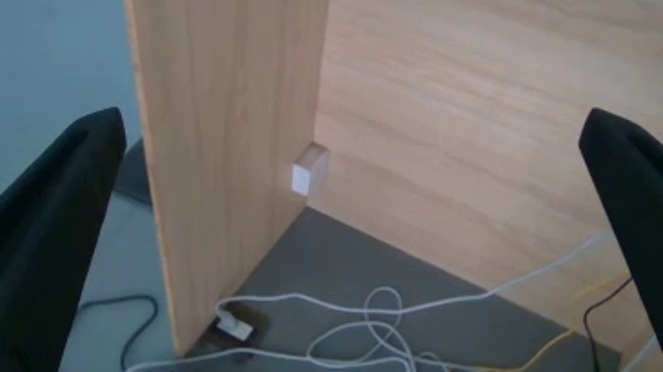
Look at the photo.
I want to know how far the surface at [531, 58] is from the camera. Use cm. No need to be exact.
~92 cm
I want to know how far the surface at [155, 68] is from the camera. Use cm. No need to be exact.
~68 cm
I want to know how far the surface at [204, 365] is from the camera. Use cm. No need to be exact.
~116 cm
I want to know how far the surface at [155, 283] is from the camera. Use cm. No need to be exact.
~126 cm
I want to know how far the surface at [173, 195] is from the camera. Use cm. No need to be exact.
~85 cm
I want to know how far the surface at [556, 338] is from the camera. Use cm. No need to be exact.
~120 cm
